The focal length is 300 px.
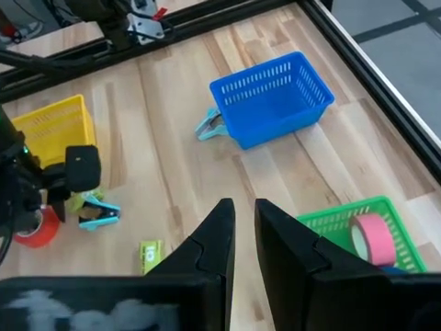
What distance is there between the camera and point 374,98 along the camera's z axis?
1.539 feet

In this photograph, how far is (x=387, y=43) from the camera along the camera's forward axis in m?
1.707

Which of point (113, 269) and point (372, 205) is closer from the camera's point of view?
point (372, 205)

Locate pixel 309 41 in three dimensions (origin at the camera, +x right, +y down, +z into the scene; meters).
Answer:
(0.167, -0.231, 0.554)

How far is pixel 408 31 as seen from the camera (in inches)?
67.96

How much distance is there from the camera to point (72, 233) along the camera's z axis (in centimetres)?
44.0

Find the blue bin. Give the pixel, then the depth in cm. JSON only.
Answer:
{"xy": [272, 97], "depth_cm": 50.1}

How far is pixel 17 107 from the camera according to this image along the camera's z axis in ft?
1.946

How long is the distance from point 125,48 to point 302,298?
24.83 inches

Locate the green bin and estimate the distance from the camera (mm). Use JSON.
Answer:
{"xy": [333, 223], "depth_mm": 354}

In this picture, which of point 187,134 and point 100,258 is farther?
point 187,134

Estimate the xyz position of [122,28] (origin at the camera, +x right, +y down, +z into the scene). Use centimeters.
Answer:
(-18.6, -26.2, 56.7)

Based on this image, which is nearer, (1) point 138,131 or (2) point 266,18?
(1) point 138,131

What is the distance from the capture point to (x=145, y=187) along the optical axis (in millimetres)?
459

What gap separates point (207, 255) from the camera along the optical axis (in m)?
0.066

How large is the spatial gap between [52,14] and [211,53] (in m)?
1.402

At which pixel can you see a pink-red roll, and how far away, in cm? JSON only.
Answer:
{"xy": [374, 236], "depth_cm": 31.2}

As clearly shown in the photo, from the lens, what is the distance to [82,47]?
0.628 meters

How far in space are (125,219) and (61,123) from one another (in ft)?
0.739

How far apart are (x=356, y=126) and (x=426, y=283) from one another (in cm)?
46.0
